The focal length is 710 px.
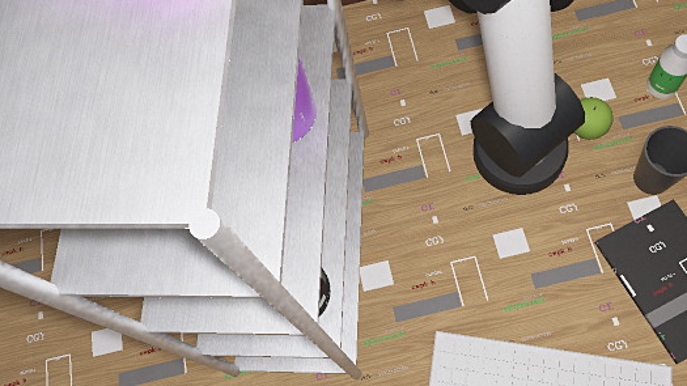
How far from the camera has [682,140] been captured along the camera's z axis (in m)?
0.930

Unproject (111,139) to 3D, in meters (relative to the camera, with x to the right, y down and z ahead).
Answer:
(-0.115, -0.027, 0.355)

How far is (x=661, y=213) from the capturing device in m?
0.971

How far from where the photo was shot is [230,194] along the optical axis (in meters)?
0.519

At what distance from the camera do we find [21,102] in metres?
0.369

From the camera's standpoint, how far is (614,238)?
3.174 ft

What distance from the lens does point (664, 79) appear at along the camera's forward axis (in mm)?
993

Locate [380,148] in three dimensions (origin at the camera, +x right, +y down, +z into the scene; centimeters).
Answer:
(5.5, -6.7, 106.7)

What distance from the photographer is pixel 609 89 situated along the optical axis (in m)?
1.054

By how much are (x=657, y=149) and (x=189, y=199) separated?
2.665ft

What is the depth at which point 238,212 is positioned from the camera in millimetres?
513

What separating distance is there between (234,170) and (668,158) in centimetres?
70.0

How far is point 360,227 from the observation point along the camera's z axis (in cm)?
102.1

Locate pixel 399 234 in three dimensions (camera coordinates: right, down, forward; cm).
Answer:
(8.1, 6.0, 101.7)
